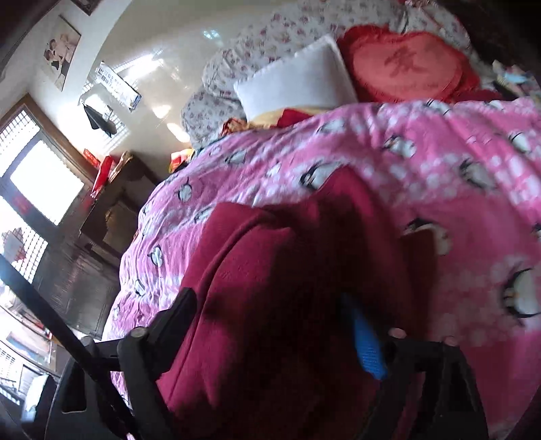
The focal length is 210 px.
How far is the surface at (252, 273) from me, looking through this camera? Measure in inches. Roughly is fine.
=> About 4 inches
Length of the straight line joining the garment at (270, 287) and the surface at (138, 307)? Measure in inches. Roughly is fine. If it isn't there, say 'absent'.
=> About 15 inches
